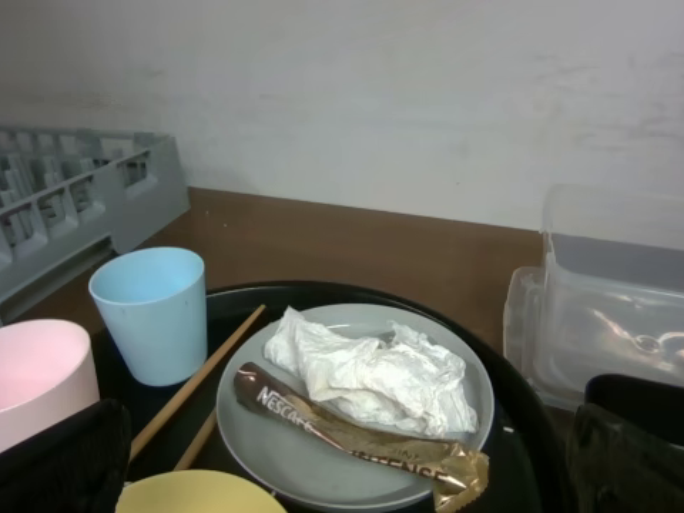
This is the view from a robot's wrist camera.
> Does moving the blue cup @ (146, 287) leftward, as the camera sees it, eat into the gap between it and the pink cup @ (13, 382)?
yes
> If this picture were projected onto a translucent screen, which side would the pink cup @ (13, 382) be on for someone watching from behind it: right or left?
right
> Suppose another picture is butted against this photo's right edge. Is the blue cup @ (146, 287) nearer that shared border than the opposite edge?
no
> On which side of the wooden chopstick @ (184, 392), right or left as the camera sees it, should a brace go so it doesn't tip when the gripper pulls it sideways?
right
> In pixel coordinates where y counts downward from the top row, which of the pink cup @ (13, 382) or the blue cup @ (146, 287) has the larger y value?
the pink cup
